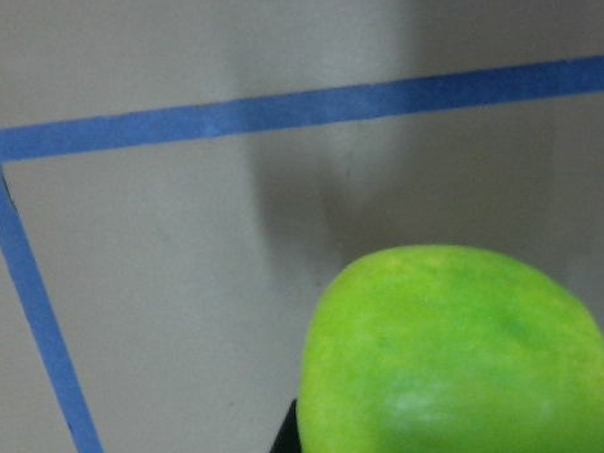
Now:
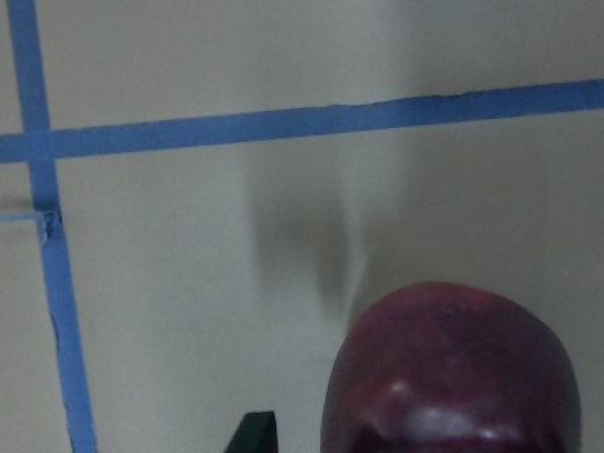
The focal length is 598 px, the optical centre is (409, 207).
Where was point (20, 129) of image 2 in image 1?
out of view
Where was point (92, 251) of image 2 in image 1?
out of view
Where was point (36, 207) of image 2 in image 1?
out of view
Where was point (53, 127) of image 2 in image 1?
out of view
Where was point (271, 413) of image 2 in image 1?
on the gripper
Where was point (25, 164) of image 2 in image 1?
out of view
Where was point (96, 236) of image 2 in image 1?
out of view
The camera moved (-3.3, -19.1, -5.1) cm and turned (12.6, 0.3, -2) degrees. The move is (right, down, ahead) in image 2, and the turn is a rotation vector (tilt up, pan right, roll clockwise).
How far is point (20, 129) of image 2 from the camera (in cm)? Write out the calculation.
In image 1: out of view, so can't triangulate
Estimated depth ≈ 20.2 cm
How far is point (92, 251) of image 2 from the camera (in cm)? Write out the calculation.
In image 1: out of view, so can't triangulate
Estimated depth ≈ 20.8 cm
